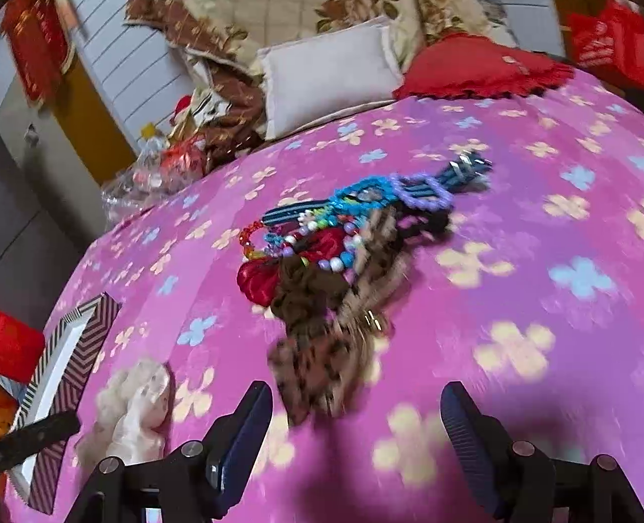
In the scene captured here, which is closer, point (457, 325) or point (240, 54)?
point (457, 325)

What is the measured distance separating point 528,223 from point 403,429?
0.178 meters

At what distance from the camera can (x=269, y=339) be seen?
21.7cm

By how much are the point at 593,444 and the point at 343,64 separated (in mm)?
939

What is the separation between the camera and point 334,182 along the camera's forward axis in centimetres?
36.8

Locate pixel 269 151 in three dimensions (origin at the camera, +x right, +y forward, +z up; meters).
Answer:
(-0.114, 0.627, 0.238)

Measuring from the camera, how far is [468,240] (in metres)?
0.209

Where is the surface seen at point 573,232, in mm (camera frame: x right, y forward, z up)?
(183, 171, 30)

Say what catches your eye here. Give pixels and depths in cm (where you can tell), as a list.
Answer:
- red bag (608, 44)
- blurred leopard-print bow (319, 369): 14.9 cm

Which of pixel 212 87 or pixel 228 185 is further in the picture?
pixel 212 87

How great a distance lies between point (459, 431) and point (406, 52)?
38.92 inches

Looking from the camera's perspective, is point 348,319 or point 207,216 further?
point 207,216

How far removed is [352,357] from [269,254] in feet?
0.559

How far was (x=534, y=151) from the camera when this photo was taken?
0.269m

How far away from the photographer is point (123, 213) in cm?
83.8

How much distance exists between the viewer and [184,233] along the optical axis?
474 millimetres

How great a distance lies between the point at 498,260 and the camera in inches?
7.24

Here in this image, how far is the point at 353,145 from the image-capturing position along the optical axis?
17.48 inches
